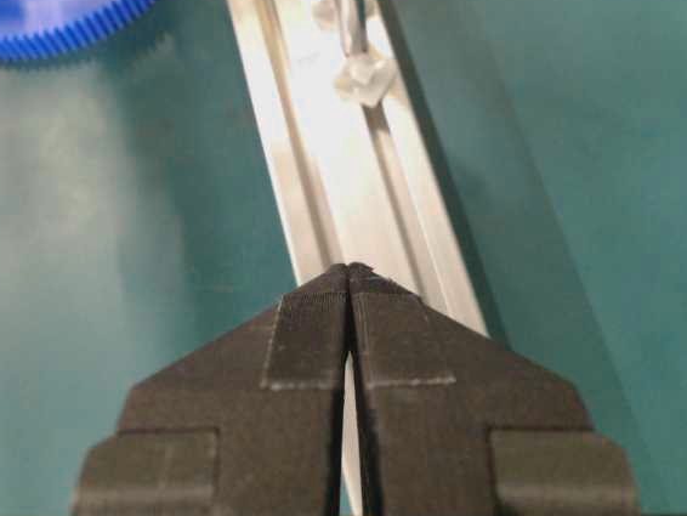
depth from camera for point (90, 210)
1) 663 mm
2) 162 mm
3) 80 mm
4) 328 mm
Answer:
4
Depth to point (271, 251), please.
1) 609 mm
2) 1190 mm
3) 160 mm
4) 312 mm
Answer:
4
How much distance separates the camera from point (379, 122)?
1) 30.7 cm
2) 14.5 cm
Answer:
1
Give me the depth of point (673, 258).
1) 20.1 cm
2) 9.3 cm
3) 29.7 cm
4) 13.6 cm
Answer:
3
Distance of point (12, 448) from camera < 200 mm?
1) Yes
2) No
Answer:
2
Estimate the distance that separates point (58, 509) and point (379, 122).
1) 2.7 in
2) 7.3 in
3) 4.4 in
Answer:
2
